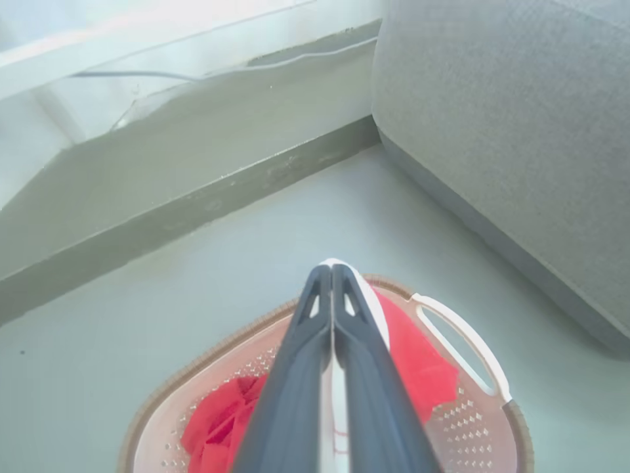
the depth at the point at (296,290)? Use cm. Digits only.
51.7

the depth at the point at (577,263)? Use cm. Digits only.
30.9

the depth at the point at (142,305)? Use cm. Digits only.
52.3

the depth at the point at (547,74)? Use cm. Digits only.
27.4

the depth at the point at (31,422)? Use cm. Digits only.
43.0

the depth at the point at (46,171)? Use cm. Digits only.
61.2

